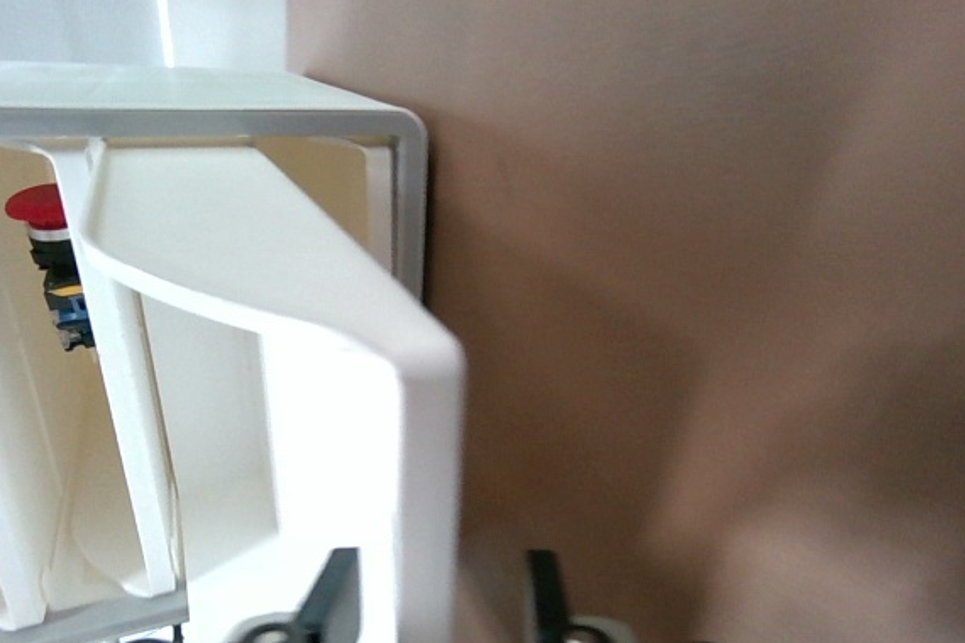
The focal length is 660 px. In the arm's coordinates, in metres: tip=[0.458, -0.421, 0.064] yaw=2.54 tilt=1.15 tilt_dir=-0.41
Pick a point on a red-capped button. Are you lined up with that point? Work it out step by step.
Red-capped button: at (36, 212)
Going straight down, the gripper lands at: (656, 545)
Gap right in the picture ≈ -0.221 m
Gap up in the picture ≈ 0.094 m
Picture right, in the arm's axes = (cos(yaw), sin(yaw)) = (cos(2.54), sin(2.54)) = (-0.824, 0.566)
Picture up, in the arm's axes = (-sin(yaw), cos(yaw)) = (-0.566, -0.824)
Move = gap right × picture right + gap up × picture up = -0.221 × (-0.824, 0.566) + 0.094 × (-0.566, -0.824) = (0.129, -0.203) m
Target = tip + move = (0.458, -0.421) + (0.129, -0.203) = (0.587, -0.624) m
Length of the move = √(0.129² + (-0.203)²) = 0.241 m
Lined up (within 0.02 m)? 0.241 ≥ 0.02, so no
